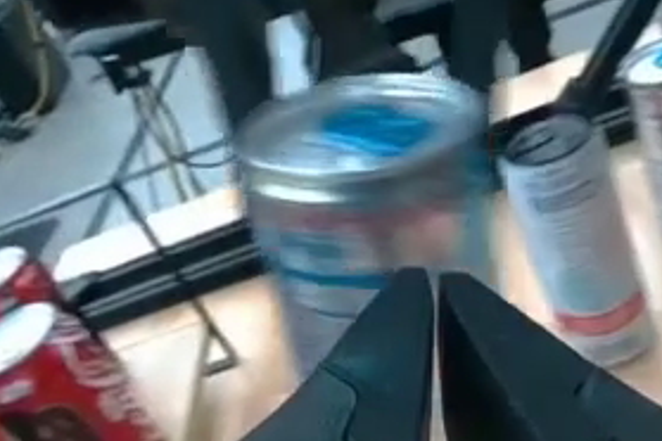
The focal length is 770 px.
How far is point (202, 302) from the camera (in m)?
0.68
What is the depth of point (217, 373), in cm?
59.3
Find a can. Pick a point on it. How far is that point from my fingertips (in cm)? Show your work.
Where the fingertips would meet: pixel (433, 302), depth: about 11.0 cm
Can: pixel (368, 197), depth: about 14.8 cm
Forward = object depth - fingertip depth = 14.8 - 11.0 = 3.8 cm
Right of the fingertips: about -0.9 cm
Down from the fingertips: about -1.3 cm
Straight-line distance = sqrt(forward^2 + right^2 + down^2) = sqrt(3.8^2 + (-0.9)^2 + (-1.3)^2) = 4.1 cm
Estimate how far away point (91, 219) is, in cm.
292.9
